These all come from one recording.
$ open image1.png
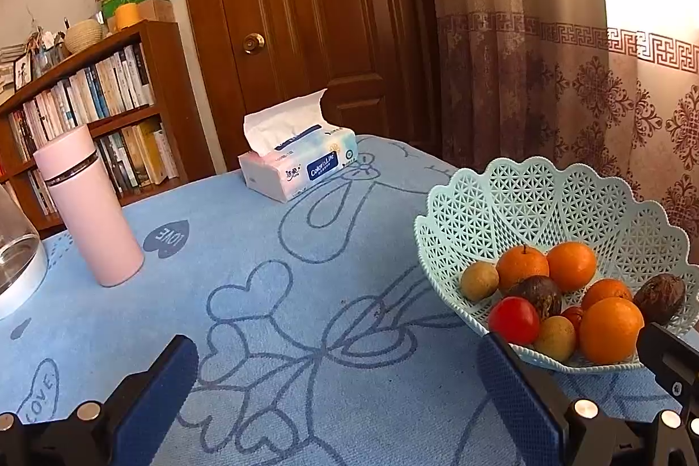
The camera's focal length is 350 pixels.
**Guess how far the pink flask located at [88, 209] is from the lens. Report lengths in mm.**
269

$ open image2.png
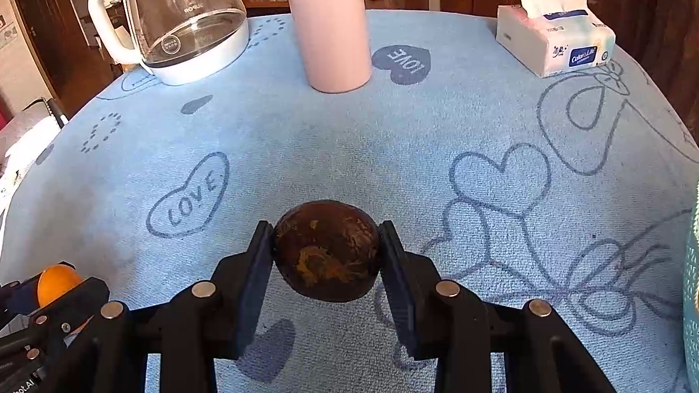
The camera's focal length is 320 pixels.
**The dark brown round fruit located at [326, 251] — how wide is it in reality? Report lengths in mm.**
37

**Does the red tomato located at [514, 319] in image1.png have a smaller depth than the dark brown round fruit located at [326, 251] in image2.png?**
no

